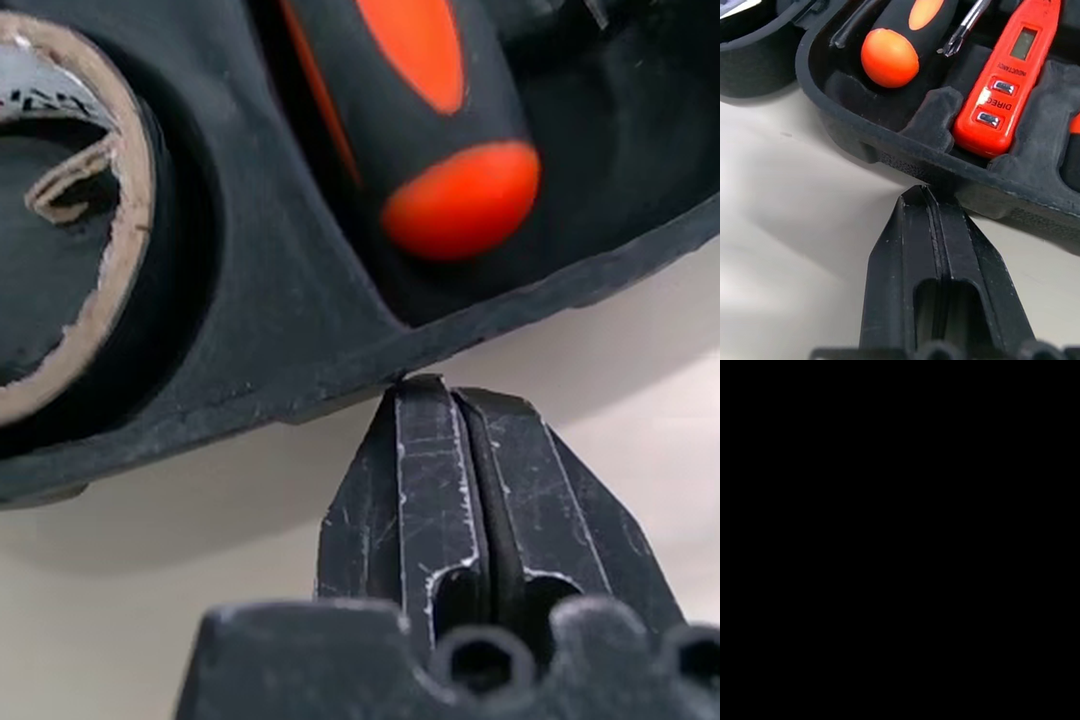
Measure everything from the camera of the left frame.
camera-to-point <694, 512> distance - 114 mm
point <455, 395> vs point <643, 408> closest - point <455, 395>
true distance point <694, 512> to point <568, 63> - 77 mm
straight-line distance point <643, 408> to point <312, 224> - 59 mm
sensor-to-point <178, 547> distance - 117 mm
